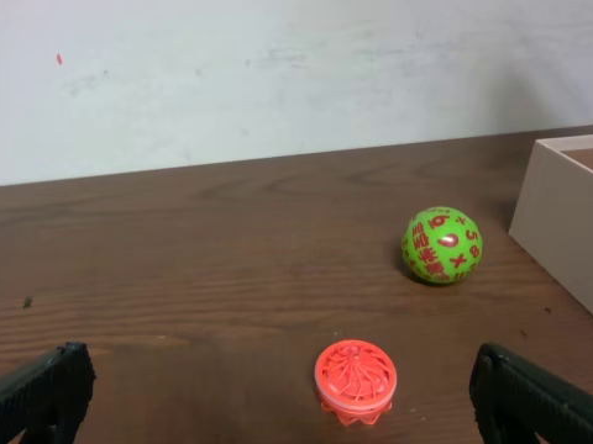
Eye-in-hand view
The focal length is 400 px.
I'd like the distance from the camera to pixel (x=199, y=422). 257 mm
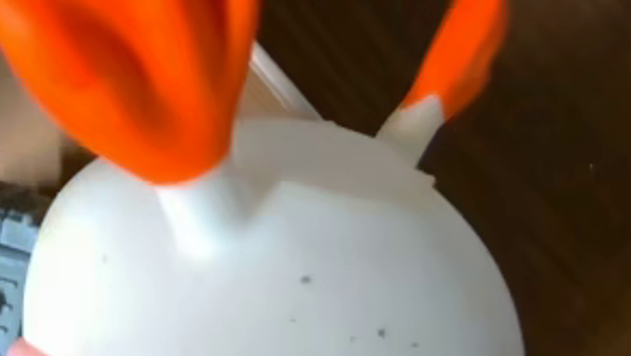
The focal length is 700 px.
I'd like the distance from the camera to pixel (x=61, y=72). 61 mm
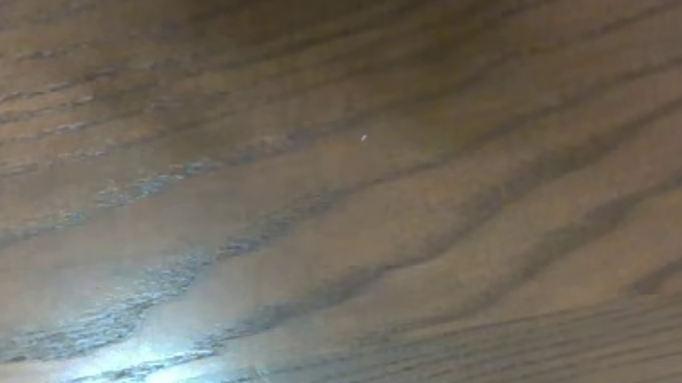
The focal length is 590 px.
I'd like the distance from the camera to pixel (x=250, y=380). 172 mm
